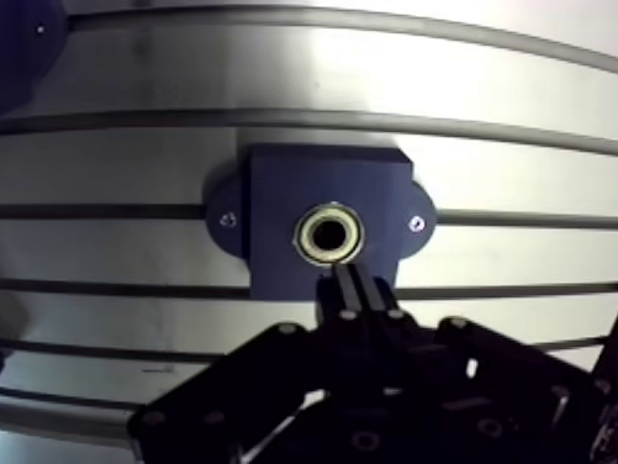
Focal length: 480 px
> How far away from the viewer does the point at column 417, row 101 sit?
a: 533 millimetres
b: 822 millimetres
c: 224 millimetres
d: 346 millimetres
c: 224 millimetres
> Depth reading at the point at column 48, row 228?
a: 109 millimetres
b: 511 millimetres
c: 236 millimetres
c: 236 millimetres
> which of the housing at column 276, row 185 and the point at column 515, row 328 does the camera see from farther away
a: the housing at column 276, row 185
b: the point at column 515, row 328
b: the point at column 515, row 328
> How far is the point at column 323, row 211 from me, looking through this camera?
a: 67 millimetres
b: 218 millimetres
c: 37 millimetres
d: 121 millimetres
b: 218 millimetres
> how far away is the point at column 616, row 439 from the camera in this shot
a: 2354 millimetres
b: 1670 millimetres
c: 3320 millimetres
b: 1670 millimetres
> Is distance camera to the point at column 221, row 47 smaller than 160 millimetres?
a: No
b: Yes
a: No
> If you stretched a string from the point at column 616, row 439 straight to the housing at column 276, row 185, how long would it be?
a: 2254 millimetres
b: 1215 millimetres
c: 654 millimetres
d: 353 millimetres
a: 2254 millimetres
